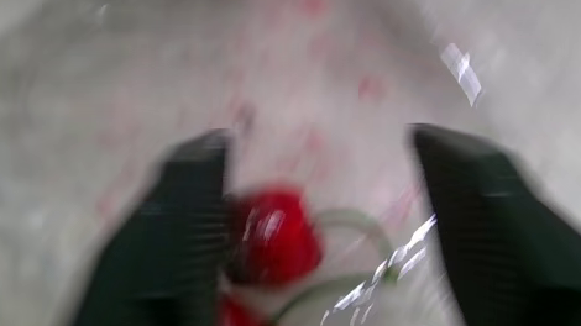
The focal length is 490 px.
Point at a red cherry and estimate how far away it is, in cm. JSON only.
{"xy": [277, 245], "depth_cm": 12.7}
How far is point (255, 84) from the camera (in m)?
0.148
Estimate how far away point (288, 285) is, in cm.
13.5
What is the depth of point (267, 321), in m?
0.142
